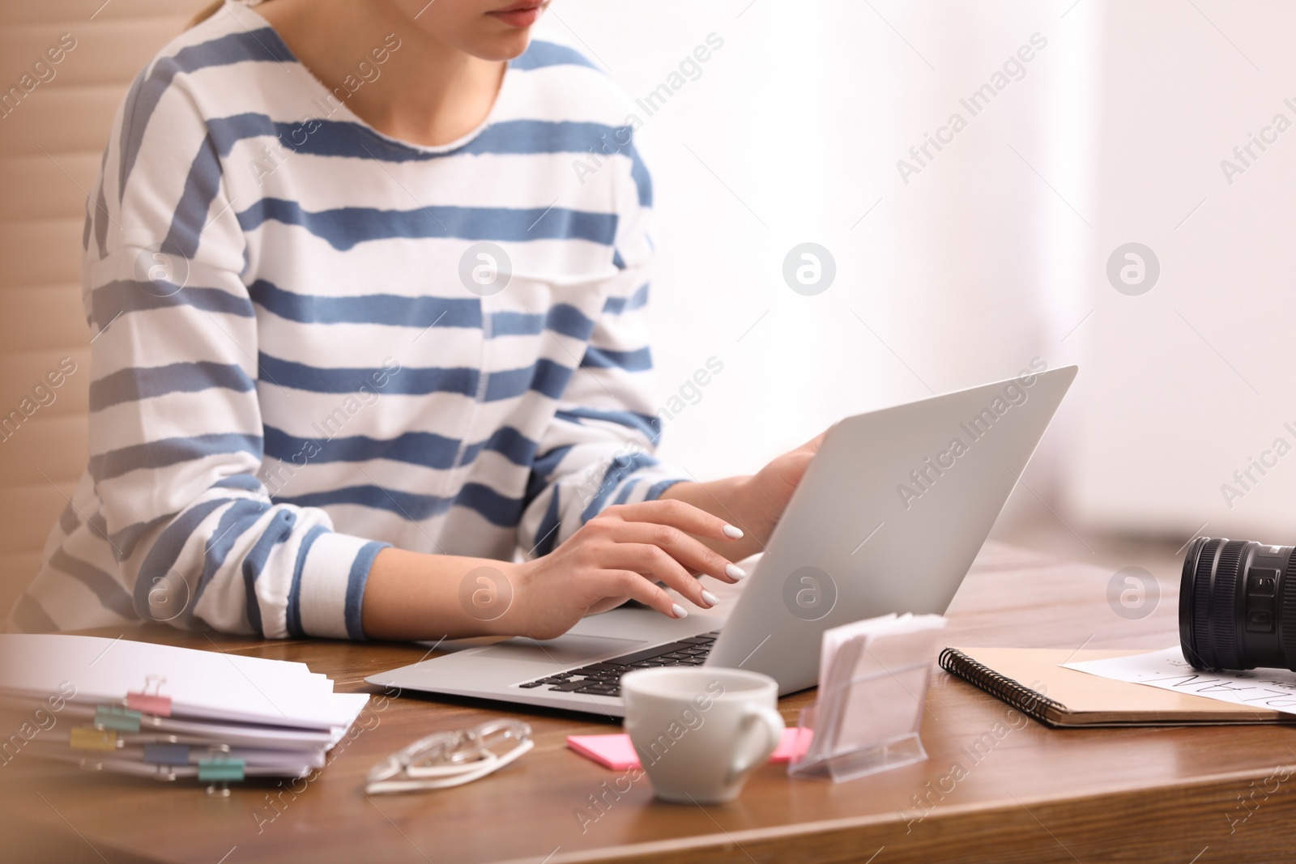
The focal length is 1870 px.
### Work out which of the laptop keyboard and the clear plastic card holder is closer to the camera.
the clear plastic card holder

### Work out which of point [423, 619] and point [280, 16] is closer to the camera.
point [423, 619]

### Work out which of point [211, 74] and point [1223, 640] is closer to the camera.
point [1223, 640]

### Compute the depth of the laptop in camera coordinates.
98.2 centimeters

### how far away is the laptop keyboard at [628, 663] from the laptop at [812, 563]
19.4 centimeters

